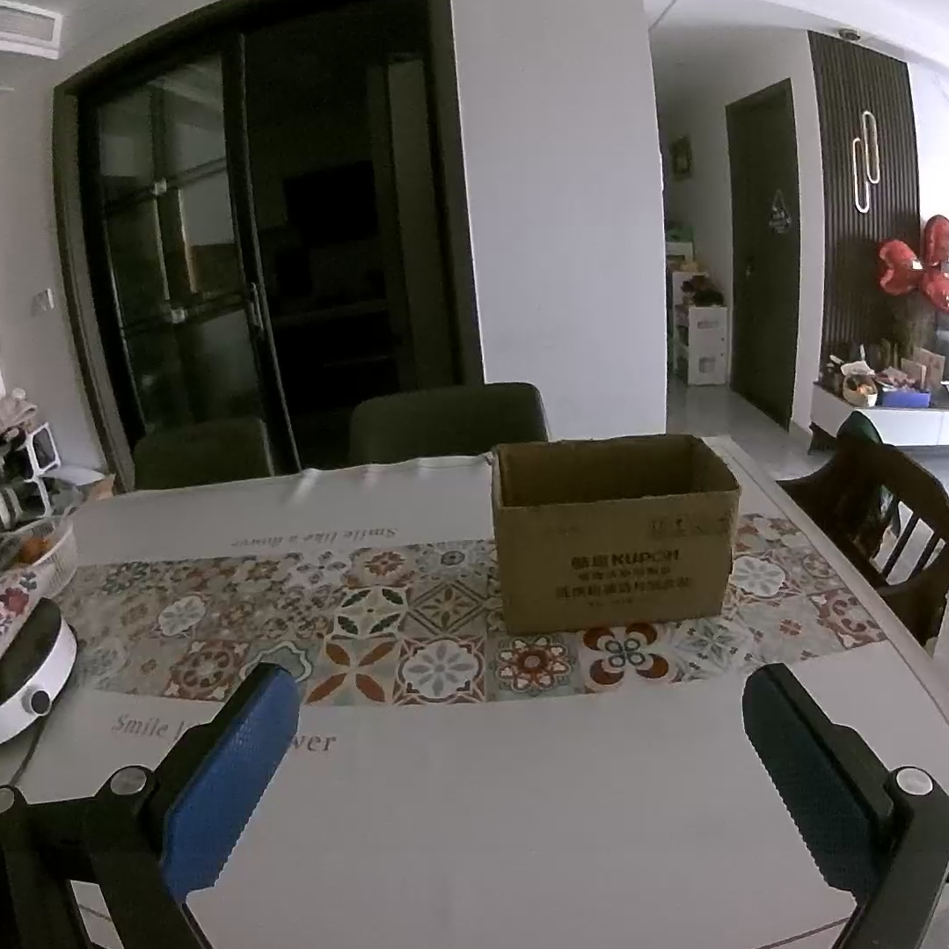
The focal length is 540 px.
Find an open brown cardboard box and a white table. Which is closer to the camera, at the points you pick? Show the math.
Open brown cardboard box: pixel (613, 533), depth: about 48.5 cm
White table: pixel (484, 841), depth: about 34.3 cm
Compare the depths: 34.3 < 48.5
Answer: white table
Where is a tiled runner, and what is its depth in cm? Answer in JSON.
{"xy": [387, 621], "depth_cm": 58.2}
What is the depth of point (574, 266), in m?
1.515
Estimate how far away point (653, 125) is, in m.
1.298
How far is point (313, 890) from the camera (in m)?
0.301
